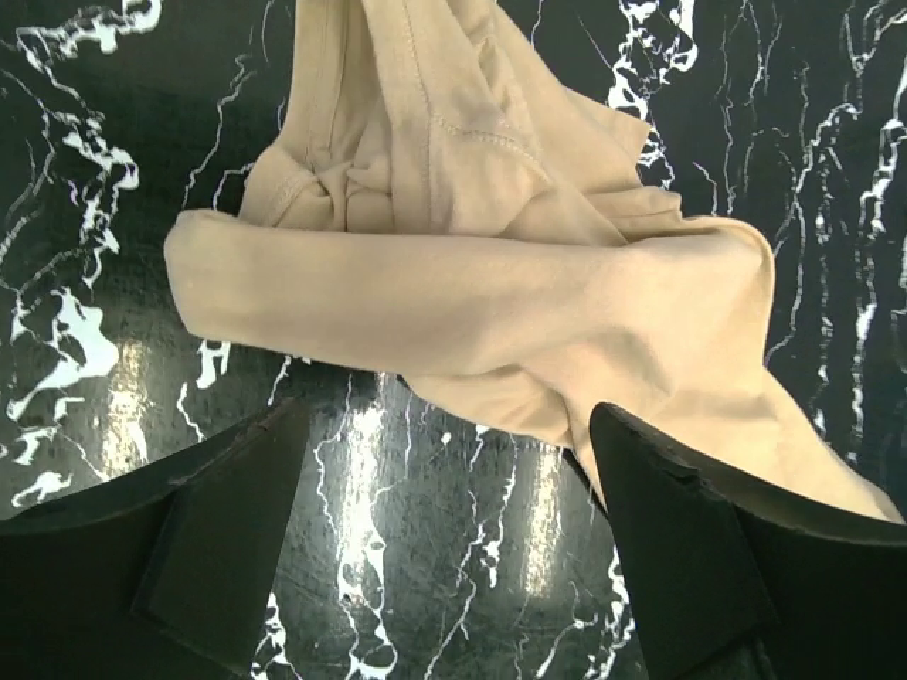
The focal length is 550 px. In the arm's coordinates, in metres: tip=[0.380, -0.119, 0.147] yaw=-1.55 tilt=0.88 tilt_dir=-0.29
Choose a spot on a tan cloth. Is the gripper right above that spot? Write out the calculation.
Tan cloth: pixel (471, 244)
Spot straight below the gripper: (355, 372)
Offset right in the image ~ 0.027 m
Offset up in the image ~ 0.054 m
Image right, in the arm's axes = (cos(yaw), sin(yaw)) = (cos(-1.55), sin(-1.55)) = (0.021, -1.000)
Image up, in the arm's axes = (-sin(yaw), cos(yaw)) = (1.000, 0.021)
Move = offset right * image right + offset up * image up = 0.027 * (0.021, -1.000) + 0.054 * (1.000, 0.021) = (0.055, -0.026) m
New position = tip + move = (0.380, -0.119) + (0.055, -0.026) = (0.435, -0.145) m
Distance to move = sqrt(0.055**2 + (-0.026)**2) = 0.061 m
Lined up (within 0.02 m)? 0.061 >= 0.02, so no
